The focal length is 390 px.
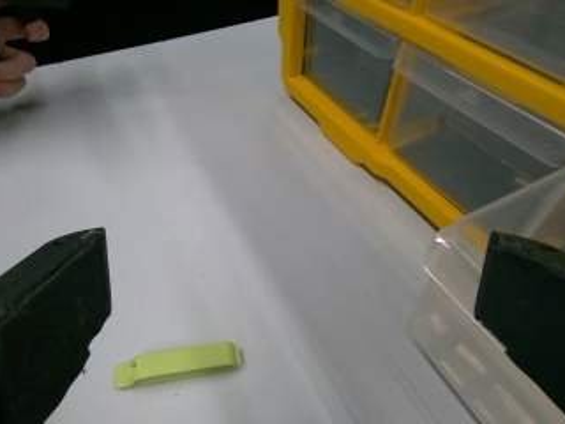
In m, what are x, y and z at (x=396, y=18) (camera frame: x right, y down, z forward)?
(0.069, -0.118, 0.238)

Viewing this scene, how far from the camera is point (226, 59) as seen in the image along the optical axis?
447 mm

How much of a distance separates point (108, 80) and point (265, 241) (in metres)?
0.286

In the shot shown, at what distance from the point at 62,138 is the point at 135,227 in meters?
0.142

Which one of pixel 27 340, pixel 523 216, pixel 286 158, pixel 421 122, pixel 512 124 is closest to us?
pixel 27 340

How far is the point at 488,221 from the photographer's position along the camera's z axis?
15.6cm

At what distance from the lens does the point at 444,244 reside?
0.464ft

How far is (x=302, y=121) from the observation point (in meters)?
0.365

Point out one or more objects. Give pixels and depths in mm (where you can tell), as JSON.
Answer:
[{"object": "drawer", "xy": [456, 306]}, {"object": "clip", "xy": [179, 364], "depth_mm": 202}]

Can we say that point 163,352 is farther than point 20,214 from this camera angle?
No

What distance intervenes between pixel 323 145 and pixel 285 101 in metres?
0.078

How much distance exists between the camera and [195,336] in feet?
0.719

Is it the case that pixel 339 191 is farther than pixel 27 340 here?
Yes

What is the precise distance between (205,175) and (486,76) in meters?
0.202

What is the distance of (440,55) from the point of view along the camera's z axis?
0.222m

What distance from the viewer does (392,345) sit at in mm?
221

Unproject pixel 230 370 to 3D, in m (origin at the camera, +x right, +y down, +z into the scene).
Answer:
(-0.029, 0.086, 0.207)

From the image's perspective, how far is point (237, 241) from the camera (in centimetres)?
26.7
